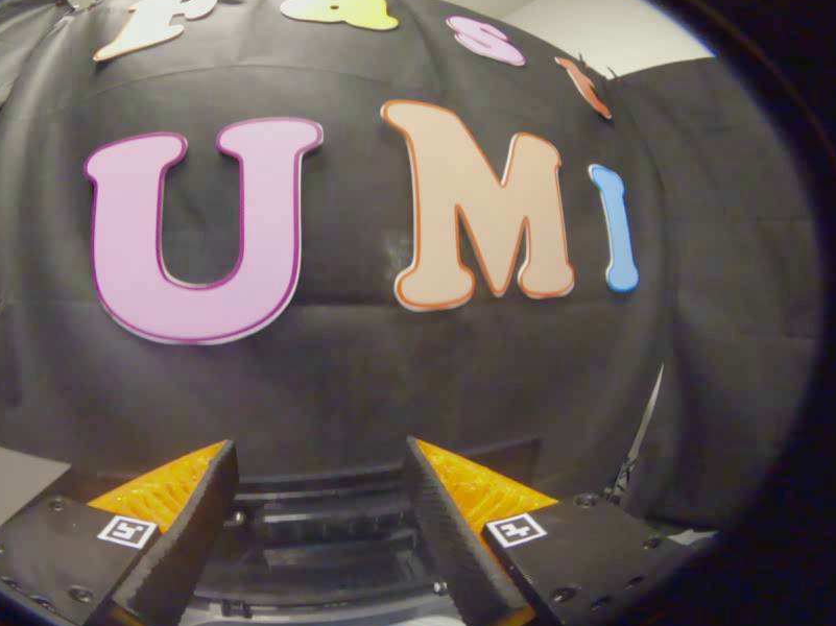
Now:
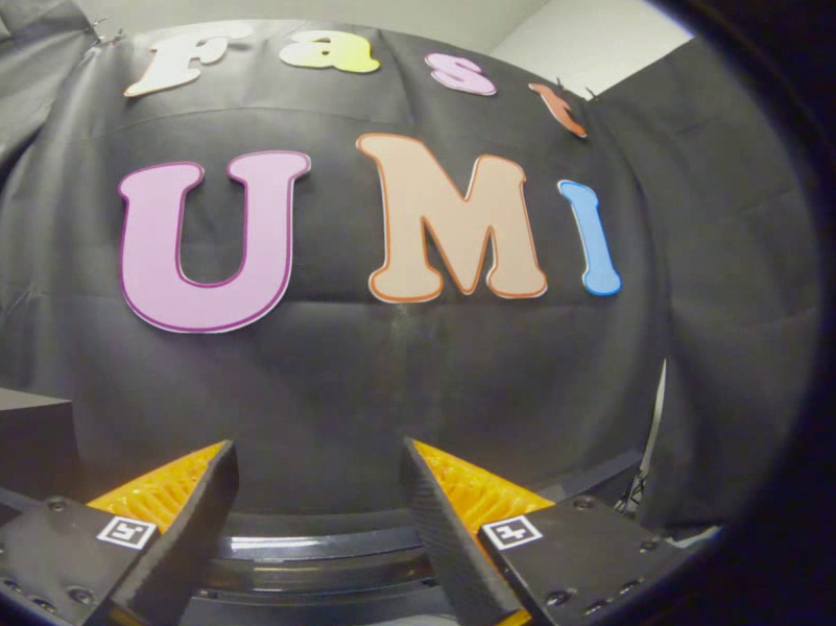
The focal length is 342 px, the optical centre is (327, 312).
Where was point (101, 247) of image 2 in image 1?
[72, 243]
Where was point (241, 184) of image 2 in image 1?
[235, 159]
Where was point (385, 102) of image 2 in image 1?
[407, 65]
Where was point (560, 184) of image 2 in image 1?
[591, 169]
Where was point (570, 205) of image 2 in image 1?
[599, 192]
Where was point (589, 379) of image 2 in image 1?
[598, 380]
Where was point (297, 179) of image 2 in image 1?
[306, 154]
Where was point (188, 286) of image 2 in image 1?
[174, 287]
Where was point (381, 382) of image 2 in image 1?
[397, 391]
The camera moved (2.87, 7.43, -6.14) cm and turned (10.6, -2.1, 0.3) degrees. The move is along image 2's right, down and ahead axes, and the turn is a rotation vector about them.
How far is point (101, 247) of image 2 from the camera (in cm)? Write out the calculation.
Match in image 1: (72, 243)
Lens distortion: too large to triangulate
Depth by eye ~ 41.1 cm
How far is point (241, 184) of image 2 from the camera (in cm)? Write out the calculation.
Match in image 1: (235, 159)
Lens distortion: too large to triangulate
Depth by eye ~ 44.7 cm
